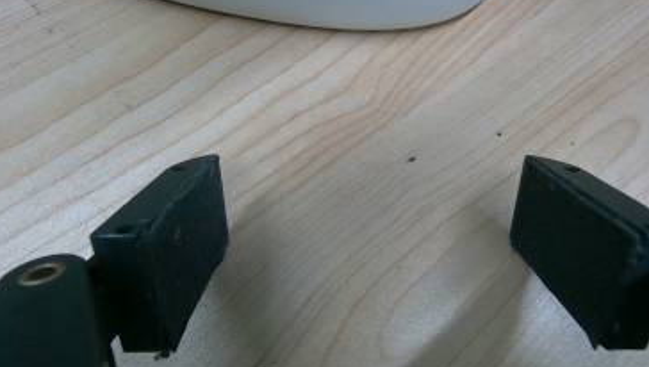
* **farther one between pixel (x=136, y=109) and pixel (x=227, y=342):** pixel (x=136, y=109)
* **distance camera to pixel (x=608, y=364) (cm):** 8.6
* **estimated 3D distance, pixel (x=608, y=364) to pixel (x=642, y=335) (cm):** 3.1
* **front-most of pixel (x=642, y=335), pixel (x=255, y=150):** pixel (x=642, y=335)
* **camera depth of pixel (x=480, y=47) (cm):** 12.8
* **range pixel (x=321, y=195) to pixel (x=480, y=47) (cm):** 7.6
